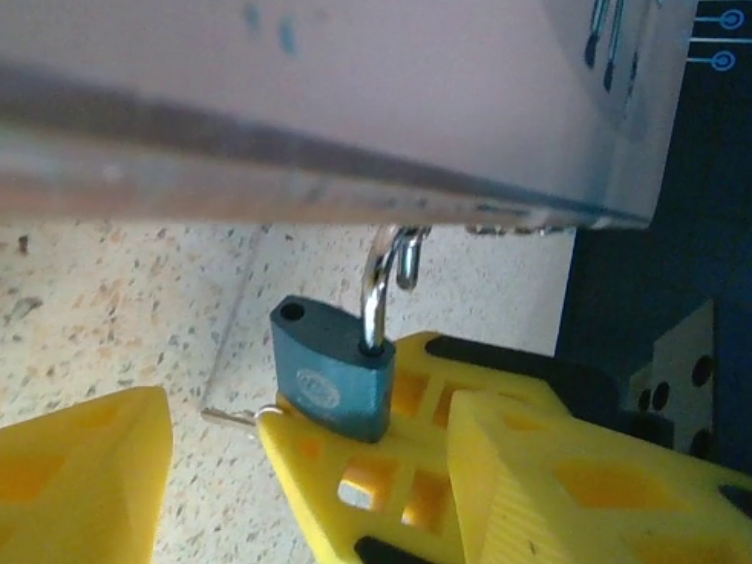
The gap from the gripper tips to the padlock at (336, 356) is around 1.5 centimeters.
